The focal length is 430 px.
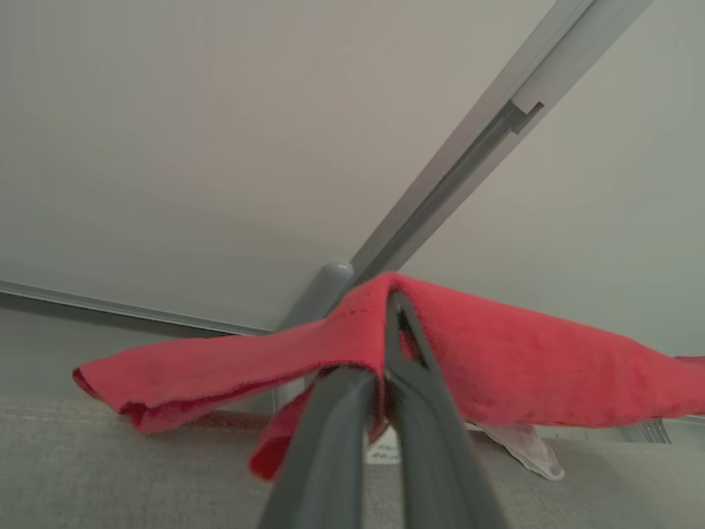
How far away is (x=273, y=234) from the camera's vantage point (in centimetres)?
44.8

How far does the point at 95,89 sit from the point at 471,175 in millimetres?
335

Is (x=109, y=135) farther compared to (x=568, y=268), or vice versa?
(x=568, y=268)

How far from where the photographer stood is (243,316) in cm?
53.1

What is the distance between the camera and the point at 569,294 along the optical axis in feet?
2.064

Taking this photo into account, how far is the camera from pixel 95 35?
29.8 cm

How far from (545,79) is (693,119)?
0.206 metres

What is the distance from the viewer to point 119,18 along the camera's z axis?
0.963 ft

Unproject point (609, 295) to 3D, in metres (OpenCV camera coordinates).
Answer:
(0.417, 0.051, 0.653)

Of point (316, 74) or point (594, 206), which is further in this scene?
point (594, 206)

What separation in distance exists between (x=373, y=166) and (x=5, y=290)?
0.384 metres

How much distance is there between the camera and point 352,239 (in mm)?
475

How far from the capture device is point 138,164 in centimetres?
36.9

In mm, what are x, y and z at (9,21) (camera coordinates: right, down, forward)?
(-222, -158, 284)

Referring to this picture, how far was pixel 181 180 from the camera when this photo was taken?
387 mm

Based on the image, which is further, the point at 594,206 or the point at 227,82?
the point at 594,206

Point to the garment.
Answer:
(545, 372)

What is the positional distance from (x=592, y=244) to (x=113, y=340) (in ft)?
1.988
